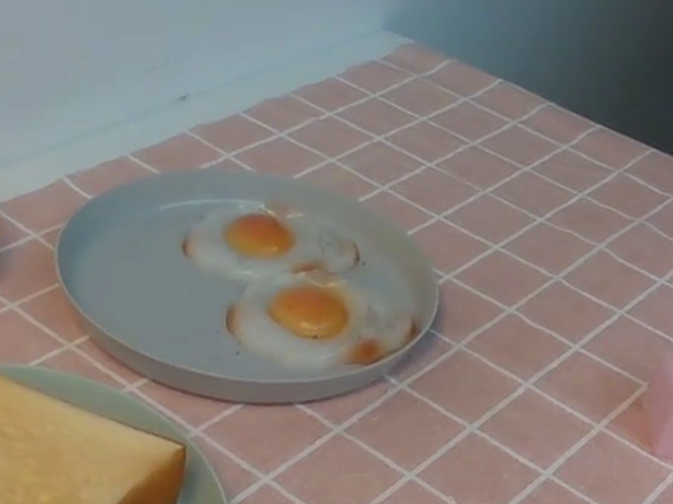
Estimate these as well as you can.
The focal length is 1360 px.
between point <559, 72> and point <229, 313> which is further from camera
point <559, 72>
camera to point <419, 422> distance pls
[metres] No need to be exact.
0.66
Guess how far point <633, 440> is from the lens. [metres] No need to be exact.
0.69
